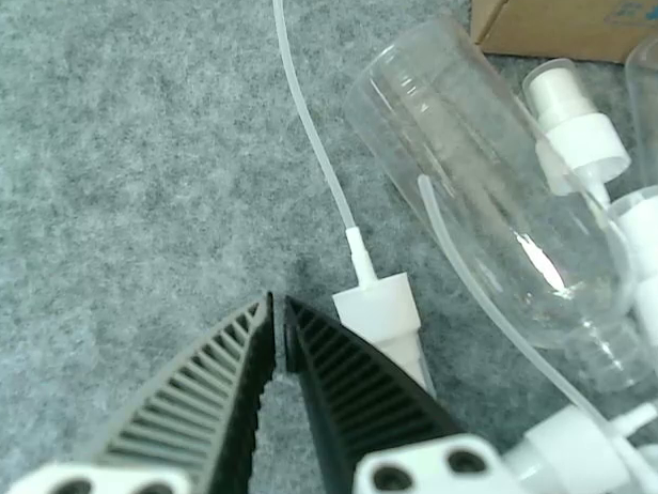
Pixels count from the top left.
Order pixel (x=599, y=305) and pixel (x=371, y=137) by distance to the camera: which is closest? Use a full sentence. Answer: Comparing pixel (x=599, y=305) and pixel (x=371, y=137), the smaller distance from the camera belongs to pixel (x=599, y=305).
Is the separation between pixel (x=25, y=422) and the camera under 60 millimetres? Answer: No
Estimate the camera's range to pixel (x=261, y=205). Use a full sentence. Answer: Pixel (x=261, y=205) appears at a camera distance of 149 millimetres.
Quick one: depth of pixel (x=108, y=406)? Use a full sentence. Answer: Pixel (x=108, y=406) appears at a camera distance of 136 millimetres.
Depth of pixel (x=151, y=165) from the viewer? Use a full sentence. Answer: The distance between the lens and pixel (x=151, y=165) is 152 millimetres.
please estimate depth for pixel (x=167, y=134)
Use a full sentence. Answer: Along the camera's viewing axis, pixel (x=167, y=134) is 154 millimetres out.
